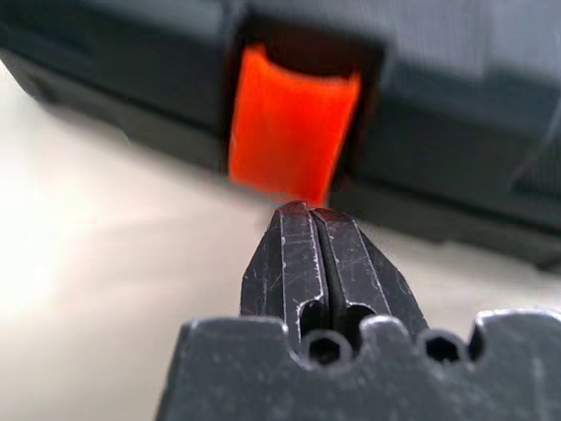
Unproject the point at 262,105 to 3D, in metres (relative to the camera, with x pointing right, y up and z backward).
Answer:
(-0.004, 0.025, -0.091)

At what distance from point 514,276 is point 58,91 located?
16.3cm

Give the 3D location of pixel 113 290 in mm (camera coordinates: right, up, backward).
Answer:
(-48, -23, -112)

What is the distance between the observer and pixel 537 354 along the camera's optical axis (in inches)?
1.73

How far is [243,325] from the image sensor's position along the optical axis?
50 millimetres

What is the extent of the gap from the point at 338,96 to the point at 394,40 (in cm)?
1.7

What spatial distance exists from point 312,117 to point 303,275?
3.8 cm

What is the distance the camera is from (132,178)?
0.13 m

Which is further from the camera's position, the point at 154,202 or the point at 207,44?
the point at 154,202

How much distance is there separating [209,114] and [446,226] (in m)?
0.07

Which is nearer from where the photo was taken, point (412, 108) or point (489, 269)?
point (412, 108)

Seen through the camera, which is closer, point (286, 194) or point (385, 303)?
point (385, 303)

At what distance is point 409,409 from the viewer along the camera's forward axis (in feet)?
0.13

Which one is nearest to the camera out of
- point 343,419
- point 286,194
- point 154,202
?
point 343,419

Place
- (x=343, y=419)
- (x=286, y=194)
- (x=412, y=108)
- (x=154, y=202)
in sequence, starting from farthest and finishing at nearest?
(x=154, y=202)
(x=286, y=194)
(x=412, y=108)
(x=343, y=419)

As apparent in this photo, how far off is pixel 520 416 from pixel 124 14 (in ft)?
0.34

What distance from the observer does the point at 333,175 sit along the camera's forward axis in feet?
0.33

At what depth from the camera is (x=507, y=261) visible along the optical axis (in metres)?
0.12

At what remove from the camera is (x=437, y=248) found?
122mm

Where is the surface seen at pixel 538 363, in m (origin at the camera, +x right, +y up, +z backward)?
(0.029, -0.017, -0.043)

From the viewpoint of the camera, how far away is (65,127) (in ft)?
0.47

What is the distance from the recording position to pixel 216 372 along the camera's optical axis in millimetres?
44

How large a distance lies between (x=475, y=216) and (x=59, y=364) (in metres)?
0.12
